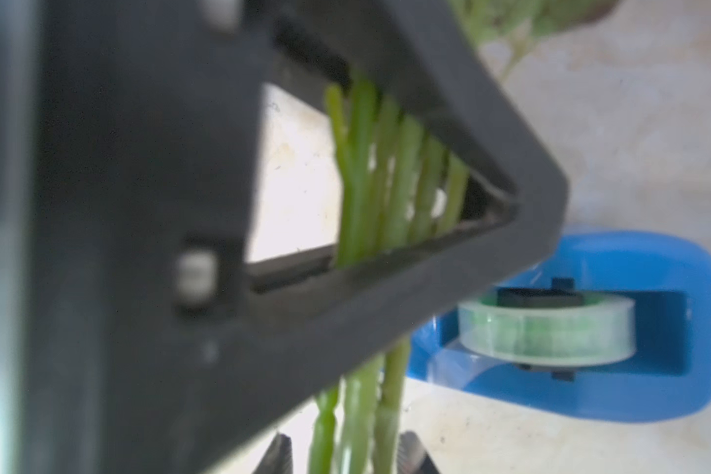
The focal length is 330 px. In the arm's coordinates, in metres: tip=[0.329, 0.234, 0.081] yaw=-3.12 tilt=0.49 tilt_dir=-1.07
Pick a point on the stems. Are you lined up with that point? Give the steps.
Stems: pixel (354, 428)
Spot straight below the gripper: (348, 433)
Gap right in the picture ≈ 0.008 m
Gap up in the picture ≈ 0.019 m
Picture right, in the arm's axes = (cos(yaw), sin(yaw)) = (cos(-3.12), sin(-3.12)) = (-1.000, -0.022)
Picture up, in the arm's axes = (-sin(yaw), cos(yaw)) = (0.022, -1.000)
Move = gap right × picture right + gap up × picture up = 0.008 × (-1.000, -0.022) + 0.019 × (0.022, -1.000) = (-0.008, -0.019) m
Target = tip + move = (0.329, 0.234) + (-0.008, -0.019) = (0.321, 0.215) m
Length of the move = √((-0.008)² + (-0.019)²) = 0.021 m
Lined up (within 0.02 m)? 0.021 ≥ 0.02, so no
